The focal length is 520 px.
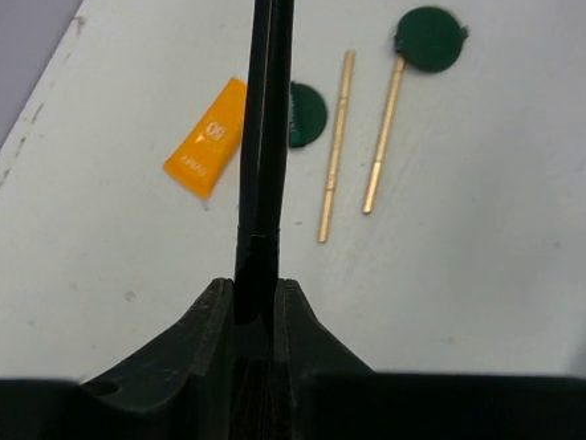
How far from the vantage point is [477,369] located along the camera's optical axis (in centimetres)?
37.0

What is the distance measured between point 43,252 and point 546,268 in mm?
380

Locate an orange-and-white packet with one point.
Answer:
(207, 158)

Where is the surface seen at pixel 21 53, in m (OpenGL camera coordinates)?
(-0.217, 0.133, -0.408)

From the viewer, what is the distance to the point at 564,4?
40.7cm

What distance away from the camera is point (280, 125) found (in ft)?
0.429

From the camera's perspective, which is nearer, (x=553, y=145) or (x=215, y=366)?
(x=215, y=366)

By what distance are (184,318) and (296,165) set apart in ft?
0.979

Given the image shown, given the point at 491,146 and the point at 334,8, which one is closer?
the point at 491,146

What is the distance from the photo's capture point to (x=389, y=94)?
0.404 metres

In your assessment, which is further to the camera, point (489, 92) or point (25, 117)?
point (25, 117)

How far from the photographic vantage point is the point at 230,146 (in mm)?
394

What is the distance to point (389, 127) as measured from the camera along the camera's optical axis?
39.8 centimetres

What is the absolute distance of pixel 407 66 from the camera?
16.07 inches

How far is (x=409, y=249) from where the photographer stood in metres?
0.382

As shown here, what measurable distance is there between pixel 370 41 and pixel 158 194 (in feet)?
0.675

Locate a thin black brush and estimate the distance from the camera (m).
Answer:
[271, 110], 0.128 m

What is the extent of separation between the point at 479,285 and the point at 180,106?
26.6cm

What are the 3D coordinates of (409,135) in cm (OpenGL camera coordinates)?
(8.7, 6.4, -39.8)
